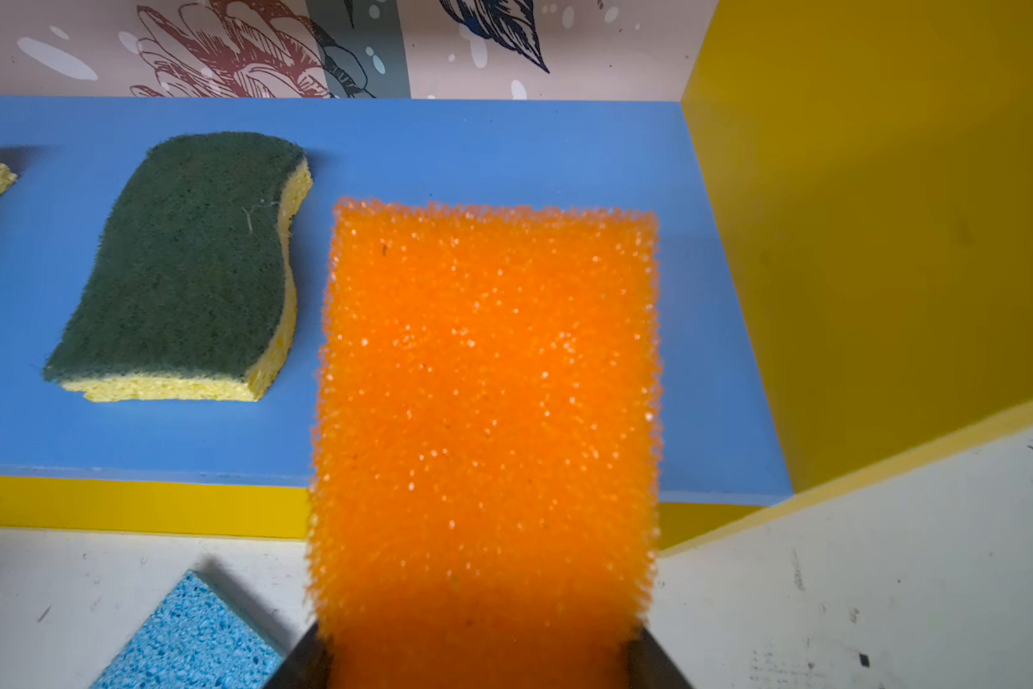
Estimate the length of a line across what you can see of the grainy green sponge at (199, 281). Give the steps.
Real size: about 11.4 cm
Edges: (150, 399), (261, 134)
Apparent size = sqrt((261 - 150)^2 + (399 - 134)^2) = 287 px
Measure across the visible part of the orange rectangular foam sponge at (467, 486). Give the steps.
Real size: about 6.2 cm
Edges: (314, 481), (656, 494)
Apparent size = sqrt((656 - 314)^2 + (494 - 481)^2) = 342 px
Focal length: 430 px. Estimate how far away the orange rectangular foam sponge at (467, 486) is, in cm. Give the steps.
Depth = focal length * real size / apparent size = 430 * 6.2 / 342 = 7.8 cm
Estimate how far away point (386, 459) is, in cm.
7.5
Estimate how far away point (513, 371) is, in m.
0.078
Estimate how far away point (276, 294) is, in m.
0.154
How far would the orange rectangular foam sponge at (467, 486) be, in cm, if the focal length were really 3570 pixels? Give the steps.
Depth = focal length * real size / apparent size = 3570 * 6.2 / 342 = 64.7 cm
